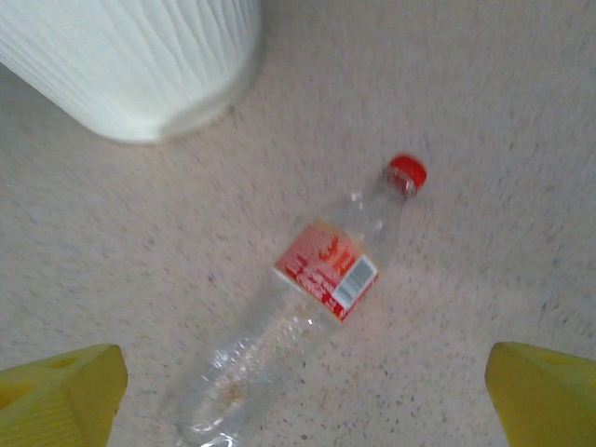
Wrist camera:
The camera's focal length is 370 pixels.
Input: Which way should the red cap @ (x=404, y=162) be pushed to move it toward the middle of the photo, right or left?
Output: Left.
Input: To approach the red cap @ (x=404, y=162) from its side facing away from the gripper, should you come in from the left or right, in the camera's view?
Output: Right.
